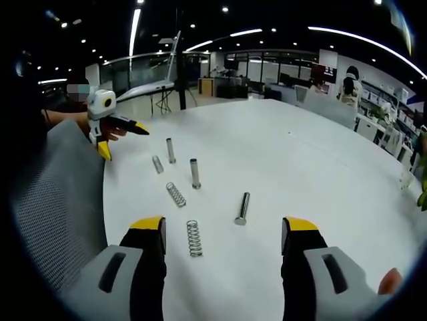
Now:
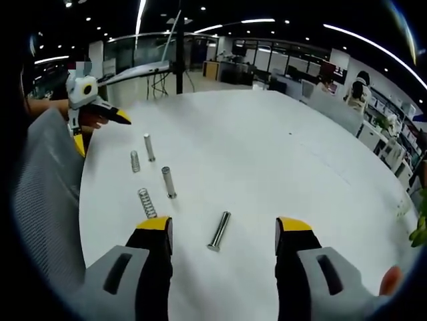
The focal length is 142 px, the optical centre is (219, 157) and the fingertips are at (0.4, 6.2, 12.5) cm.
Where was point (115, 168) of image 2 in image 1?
[139, 171]
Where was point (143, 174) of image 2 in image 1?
[166, 173]
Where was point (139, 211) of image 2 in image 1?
[168, 202]
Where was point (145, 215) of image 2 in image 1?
[174, 204]
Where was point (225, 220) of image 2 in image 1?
[247, 198]
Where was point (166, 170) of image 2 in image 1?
[194, 161]
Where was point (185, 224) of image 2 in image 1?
[212, 206]
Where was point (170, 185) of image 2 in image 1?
[196, 176]
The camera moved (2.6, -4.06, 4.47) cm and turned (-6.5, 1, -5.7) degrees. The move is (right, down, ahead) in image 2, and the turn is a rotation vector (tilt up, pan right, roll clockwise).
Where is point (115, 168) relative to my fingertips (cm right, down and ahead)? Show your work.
Match in image 1: (139, 171)
Lens distortion: too large to triangulate
Depth by eye ≈ 23.4 cm
Right of the camera ≈ -21.3 cm
Down from the camera ≈ 2.2 cm
Offset = (right, down, depth) - fingertips = (-21.3, 2.2, 23.4) - (0.4, 6.2, 12.5) = (-21.7, -4.0, 10.9) cm
Between the fingers? no
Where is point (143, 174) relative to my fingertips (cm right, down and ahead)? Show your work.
Match in image 1: (166, 173)
Lens distortion: large, but it mostly cancels out here
Corrected for the turn = (166, 173) rotated by (6.5, -1, 5.7) degrees = (163, 151)
Parallax in y = 151 - 174 = -23 px
Pixels from centre = 151 - 157 = -6 px
Depth = (focal length * move down - pixels from centre * move ahead) / parallax = (142 * (-4.06) - (-6) * 4.47) / (-23) = (-576.52 - (-26.82)) / (-23) = -549.7 / (-23) = 23.9 cm
Right of the camera ≈ -14.3 cm
Down from the camera ≈ 3.1 cm
Offset = (right, down, depth) - fingertips = (-14.3, 3.1, 23.9) - (0.4, 6.2, 12.5) = (-14.7, -3.1, 11.4) cm
Between the fingers? no
